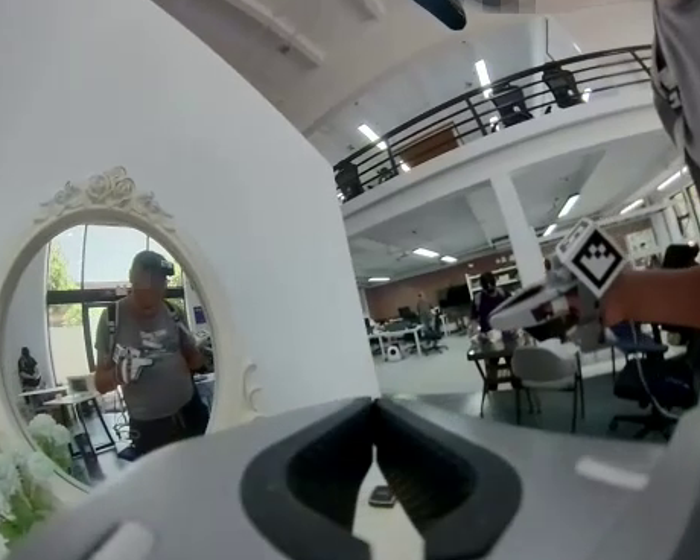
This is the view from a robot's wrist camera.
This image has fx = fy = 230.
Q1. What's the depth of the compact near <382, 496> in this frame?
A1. ~0.5 metres

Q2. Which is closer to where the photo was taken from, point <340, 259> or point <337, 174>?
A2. point <340, 259>

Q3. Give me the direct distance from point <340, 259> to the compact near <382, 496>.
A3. ~0.9 metres

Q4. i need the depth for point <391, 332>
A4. ~5.9 metres

